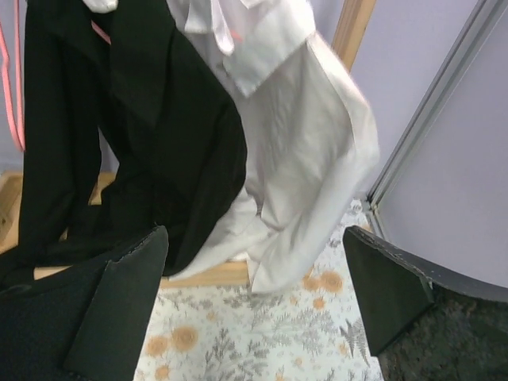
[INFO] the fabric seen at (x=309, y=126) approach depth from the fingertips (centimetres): 20.5
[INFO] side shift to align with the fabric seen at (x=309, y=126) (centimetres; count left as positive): -6.0
